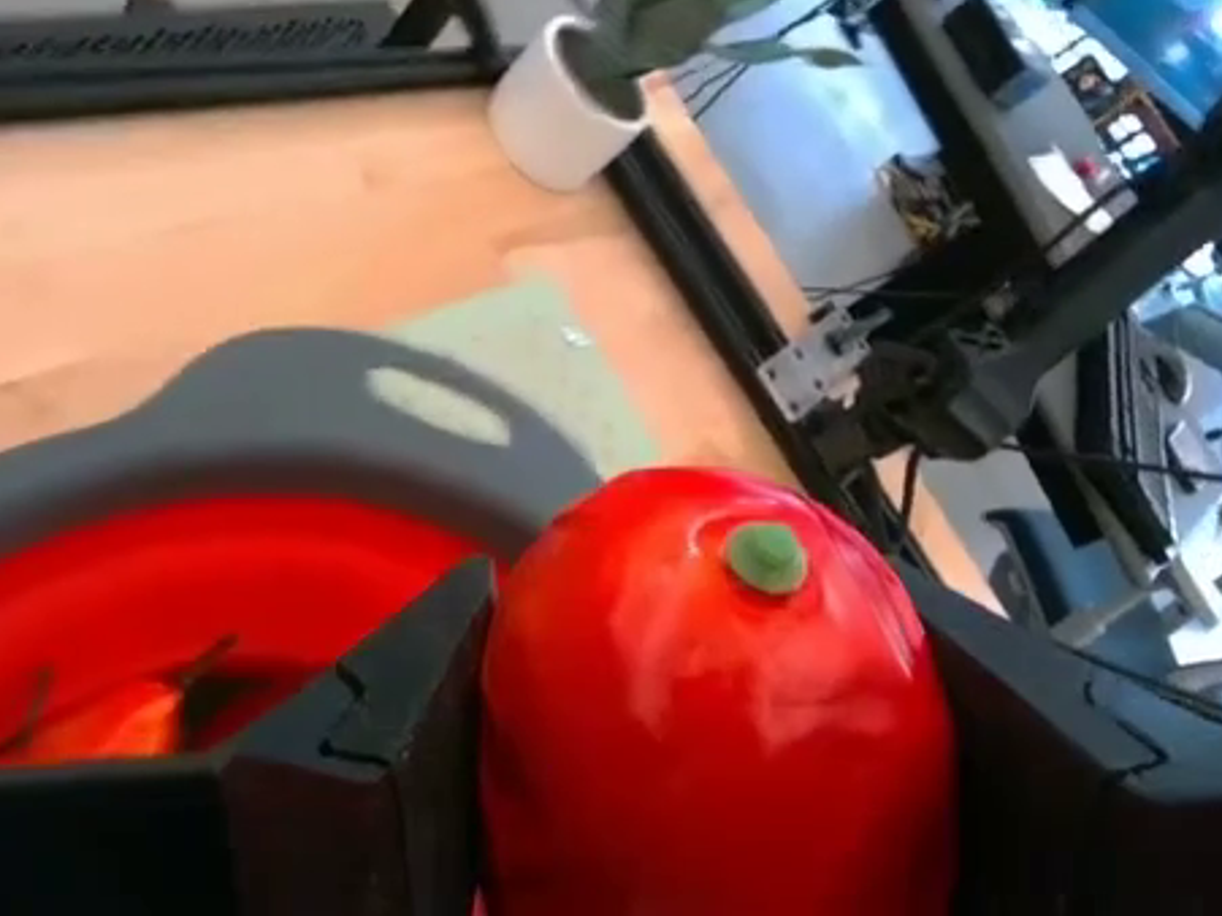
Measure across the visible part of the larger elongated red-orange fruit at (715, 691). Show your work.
Real span ≈ 4.3 cm
Endpoints: (480, 691), (941, 691)
Apparent span = 941 - 480 = 461 px
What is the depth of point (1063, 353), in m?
0.604
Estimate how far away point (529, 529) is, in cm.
18.4
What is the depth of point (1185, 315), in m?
3.429
